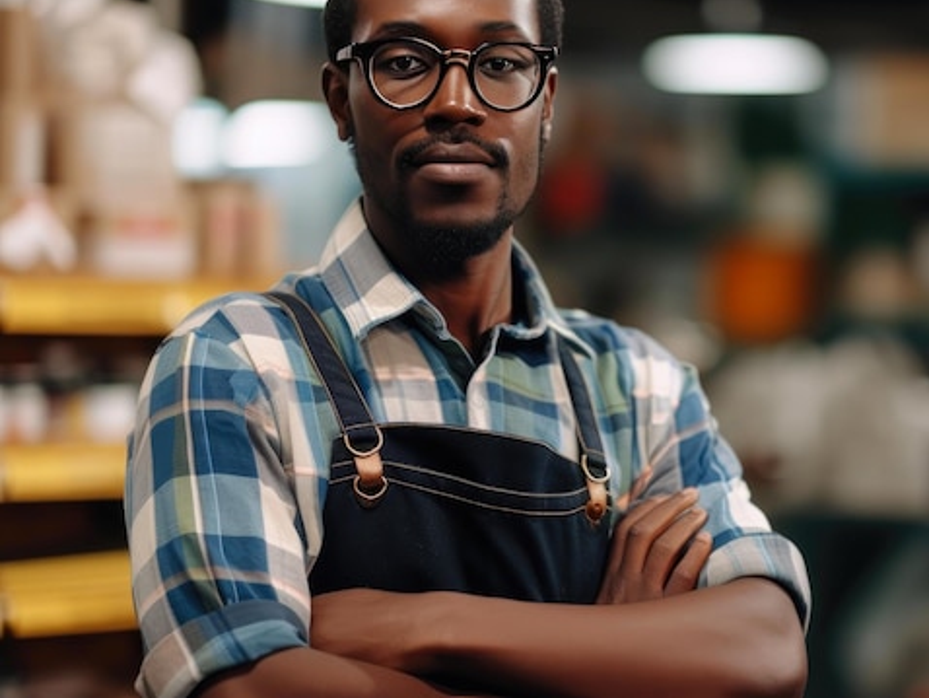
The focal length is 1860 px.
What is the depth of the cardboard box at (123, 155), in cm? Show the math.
Endpoints: (54, 155), (172, 155)
Actual size ≈ 25.6 cm
Apparent size = 172 - 54 = 118 px
Depth = focal length · actual size / apparent size = 1860 · 25.6 / 118 = 403.5 cm
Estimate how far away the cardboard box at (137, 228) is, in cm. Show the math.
Endpoints: (81, 233), (195, 233)
Actual size ≈ 25.0 cm
Apparent size = 195 - 81 = 114 px
Depth = focal length · actual size / apparent size = 1860 · 25.0 / 114 = 407.9 cm
